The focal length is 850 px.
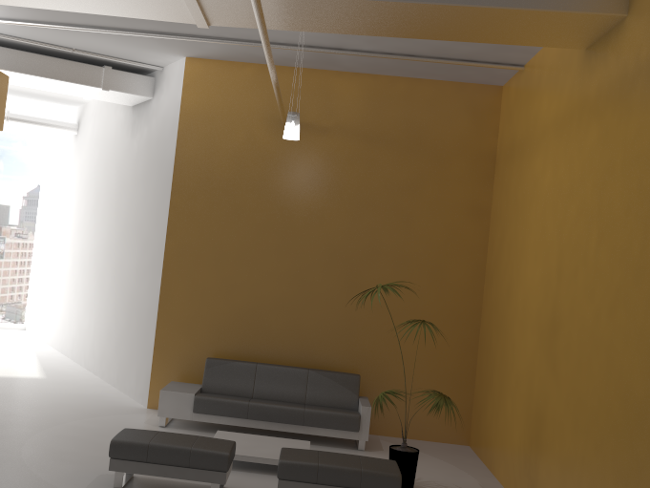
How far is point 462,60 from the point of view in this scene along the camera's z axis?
31.8ft

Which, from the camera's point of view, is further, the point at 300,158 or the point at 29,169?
the point at 29,169

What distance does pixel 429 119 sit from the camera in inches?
423

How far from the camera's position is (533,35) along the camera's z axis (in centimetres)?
704

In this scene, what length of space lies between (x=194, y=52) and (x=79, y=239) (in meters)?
5.32

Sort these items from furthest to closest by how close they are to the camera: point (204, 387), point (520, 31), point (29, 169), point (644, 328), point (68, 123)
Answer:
point (29, 169)
point (68, 123)
point (204, 387)
point (520, 31)
point (644, 328)

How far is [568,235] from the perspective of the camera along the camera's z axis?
7.33 m

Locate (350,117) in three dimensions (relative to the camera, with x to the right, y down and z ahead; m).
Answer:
(0.32, -1.60, 10.73)

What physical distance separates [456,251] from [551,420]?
12.1 ft

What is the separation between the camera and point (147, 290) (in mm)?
11066

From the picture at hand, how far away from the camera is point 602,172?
6.59 meters

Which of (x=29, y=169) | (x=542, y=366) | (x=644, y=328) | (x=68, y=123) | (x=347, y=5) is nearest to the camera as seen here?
(x=644, y=328)

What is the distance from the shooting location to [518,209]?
9.24 m

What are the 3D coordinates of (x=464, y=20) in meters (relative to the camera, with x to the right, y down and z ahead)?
(1.10, -1.76, 6.73)

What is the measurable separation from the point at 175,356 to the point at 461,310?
363cm

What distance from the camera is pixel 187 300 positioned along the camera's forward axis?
10647 millimetres

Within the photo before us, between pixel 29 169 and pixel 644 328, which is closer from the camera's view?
pixel 644 328

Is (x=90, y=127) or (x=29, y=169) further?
(x=29, y=169)

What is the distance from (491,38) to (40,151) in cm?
1280

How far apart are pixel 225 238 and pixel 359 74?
269 cm

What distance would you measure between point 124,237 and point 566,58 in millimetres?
6876

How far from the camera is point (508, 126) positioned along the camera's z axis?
10201 mm

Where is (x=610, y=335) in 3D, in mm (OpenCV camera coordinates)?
(1992, 639, 6089)
